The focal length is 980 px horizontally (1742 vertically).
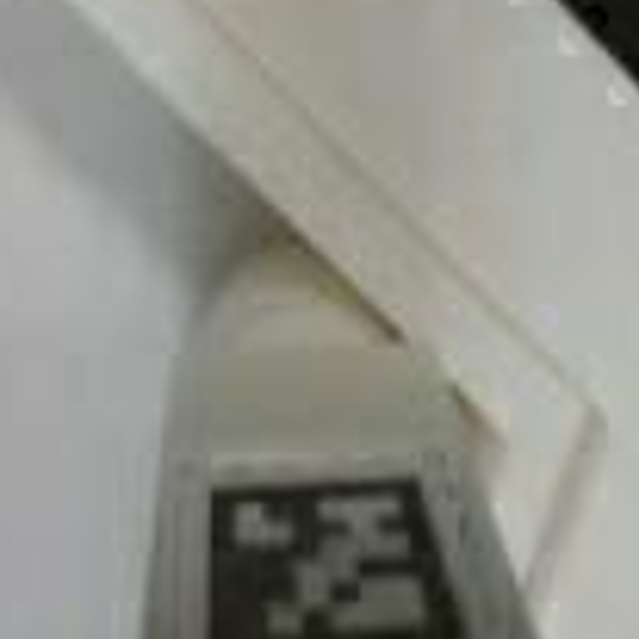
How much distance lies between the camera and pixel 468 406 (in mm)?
121

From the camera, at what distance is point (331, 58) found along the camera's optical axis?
11.2cm

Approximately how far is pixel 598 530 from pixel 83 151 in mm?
74

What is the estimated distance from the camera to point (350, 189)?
0.375 ft

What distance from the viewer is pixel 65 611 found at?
5.68 inches

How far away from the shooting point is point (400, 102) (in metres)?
0.113

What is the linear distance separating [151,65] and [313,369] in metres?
0.027

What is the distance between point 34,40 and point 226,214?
2.9 cm

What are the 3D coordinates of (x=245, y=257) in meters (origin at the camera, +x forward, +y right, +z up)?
(0.140, -0.011, 0.005)

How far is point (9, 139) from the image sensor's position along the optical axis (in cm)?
13.5

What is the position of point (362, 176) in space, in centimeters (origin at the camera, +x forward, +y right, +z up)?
(11.4, 0.5, 0.9)

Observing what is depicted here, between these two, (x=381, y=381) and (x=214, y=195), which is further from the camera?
(x=214, y=195)

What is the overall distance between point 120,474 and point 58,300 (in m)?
0.017

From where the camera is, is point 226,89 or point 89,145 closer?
point 226,89

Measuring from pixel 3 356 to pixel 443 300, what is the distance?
0.210 ft

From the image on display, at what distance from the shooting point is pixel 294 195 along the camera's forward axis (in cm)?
11.4

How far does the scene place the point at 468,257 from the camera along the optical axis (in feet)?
0.382

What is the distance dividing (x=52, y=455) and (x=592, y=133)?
0.258 feet

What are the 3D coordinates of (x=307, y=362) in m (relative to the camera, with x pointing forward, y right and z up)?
(0.113, -0.001, -0.003)

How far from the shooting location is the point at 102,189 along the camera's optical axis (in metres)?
0.137
